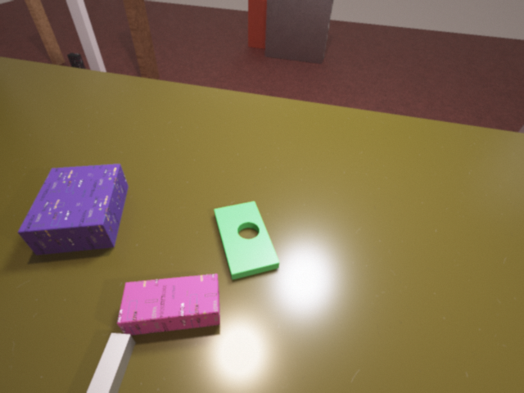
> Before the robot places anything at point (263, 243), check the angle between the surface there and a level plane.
~0 degrees
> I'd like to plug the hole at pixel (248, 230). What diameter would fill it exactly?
~0.028m
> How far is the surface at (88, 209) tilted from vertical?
~90 degrees
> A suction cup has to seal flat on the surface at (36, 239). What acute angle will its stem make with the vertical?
~90 degrees
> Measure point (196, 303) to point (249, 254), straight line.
~0.087m
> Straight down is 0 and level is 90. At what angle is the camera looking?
~46 degrees
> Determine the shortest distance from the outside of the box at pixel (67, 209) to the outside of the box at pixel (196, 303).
~0.075m
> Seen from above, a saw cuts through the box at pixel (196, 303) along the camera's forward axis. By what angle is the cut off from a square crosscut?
~8 degrees
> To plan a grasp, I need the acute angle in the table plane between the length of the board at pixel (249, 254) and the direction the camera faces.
~19 degrees
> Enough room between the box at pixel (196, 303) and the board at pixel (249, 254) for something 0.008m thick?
yes
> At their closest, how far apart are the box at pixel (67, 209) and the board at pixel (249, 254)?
~0.122m
